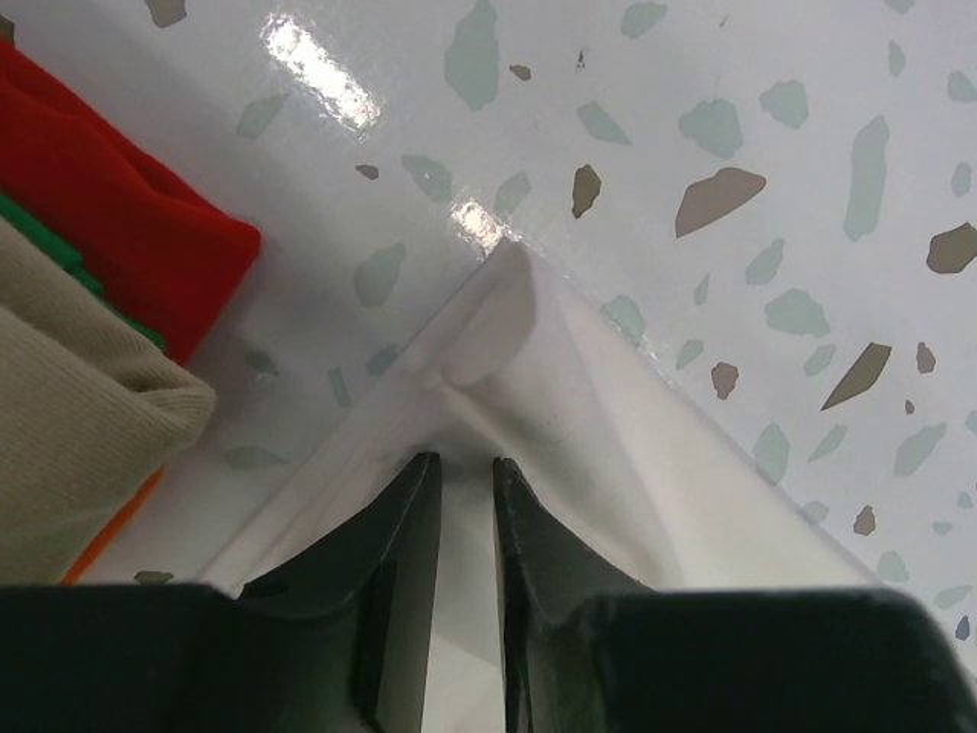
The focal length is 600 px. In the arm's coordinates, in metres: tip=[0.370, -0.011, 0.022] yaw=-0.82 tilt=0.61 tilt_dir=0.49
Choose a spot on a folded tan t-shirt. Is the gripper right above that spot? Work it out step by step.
Folded tan t-shirt: at (77, 413)
Going straight down, the gripper lands at: (461, 457)
Error right in the image ≈ -0.054 m
Error up in the image ≈ 0.038 m
Image right, in the arm's axes = (cos(yaw), sin(yaw)) = (cos(-0.82), sin(-0.82)) = (0.682, -0.731)
Image up, in the arm's axes = (-sin(yaw), cos(yaw)) = (0.731, 0.682)
Move = error right · image right + error up · image up = -0.054 · (0.682, -0.731) + 0.038 · (0.731, 0.682) = (-0.009, 0.065) m
New position = tip + move = (0.370, -0.011) + (-0.009, 0.065) = (0.361, 0.054) m
Distance to move = √((-0.009)² + 0.065²) = 0.066 m
Lined up (within 0.02 m)? 0.066 ≥ 0.02, so no
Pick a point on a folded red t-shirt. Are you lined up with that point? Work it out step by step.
Folded red t-shirt: at (122, 214)
Going straight down, the gripper lands at: (461, 457)
Error right in the image ≈ -0.062 m
Error up in the image ≈ 0.061 m
Image right, in the arm's axes = (cos(yaw), sin(yaw)) = (cos(-0.82), sin(-0.82)) = (0.682, -0.731)
Image up, in the arm's axes = (-sin(yaw), cos(yaw)) = (0.731, 0.682)
Move = error right · image right + error up · image up = -0.062 · (0.682, -0.731) + 0.061 · (0.731, 0.682) = (0.002, 0.087) m
New position = tip + move = (0.370, -0.011) + (0.002, 0.087) = (0.372, 0.076) m
Distance to move = √(0.002² + 0.087²) = 0.087 m
Lined up (within 0.02 m)? 0.087 ≥ 0.02, so no
